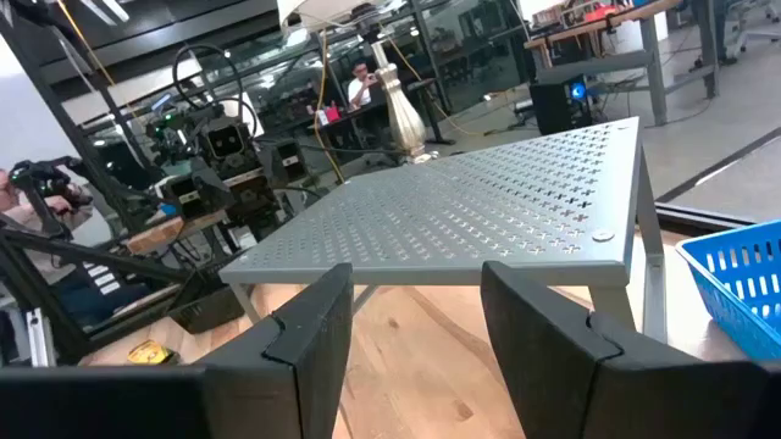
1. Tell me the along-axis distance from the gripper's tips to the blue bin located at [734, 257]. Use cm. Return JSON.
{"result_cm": 16.0}
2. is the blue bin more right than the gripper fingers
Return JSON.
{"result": true}
